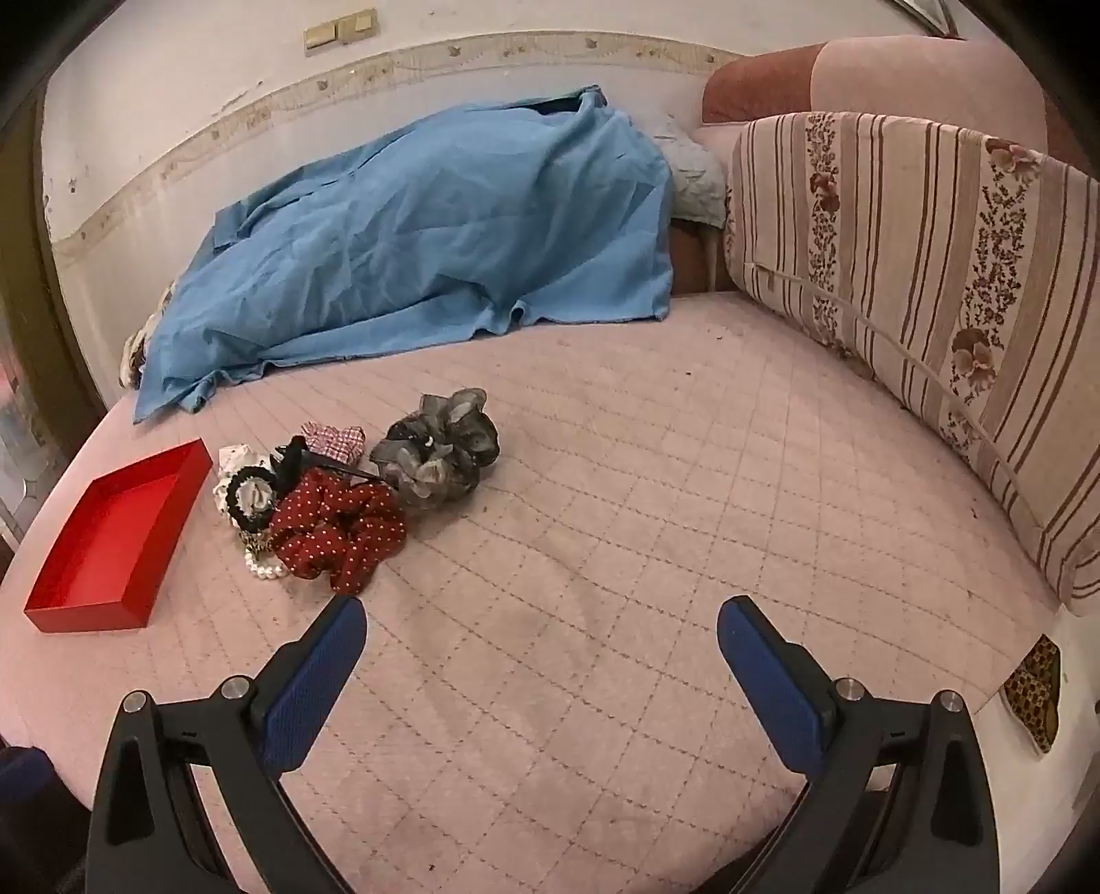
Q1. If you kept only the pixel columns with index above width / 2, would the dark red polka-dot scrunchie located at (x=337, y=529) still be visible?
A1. no

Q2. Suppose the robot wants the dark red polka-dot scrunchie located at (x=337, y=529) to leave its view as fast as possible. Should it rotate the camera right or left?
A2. right

